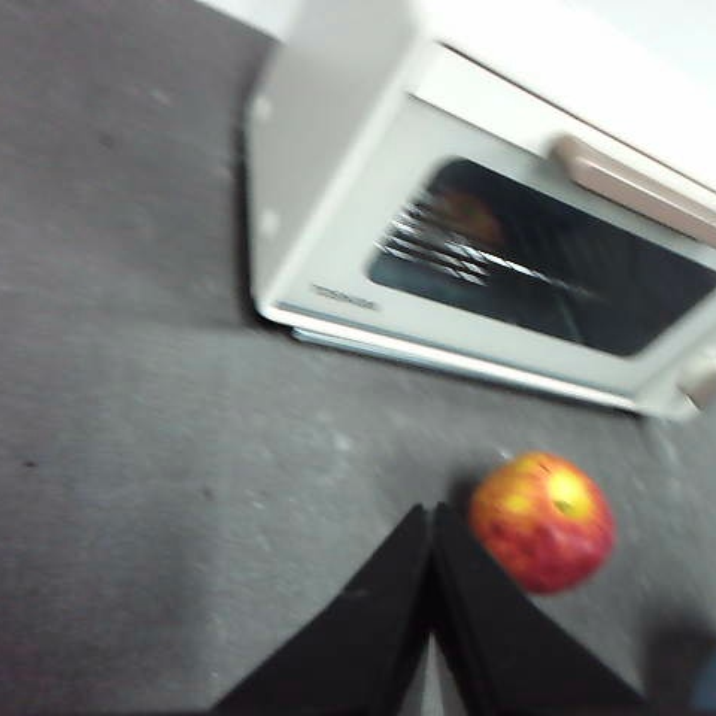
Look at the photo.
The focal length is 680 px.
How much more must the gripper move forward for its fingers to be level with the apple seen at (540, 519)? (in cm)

Approx. 19.0cm.

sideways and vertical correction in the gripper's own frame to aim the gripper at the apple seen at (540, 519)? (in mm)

54mm right; 127mm down.

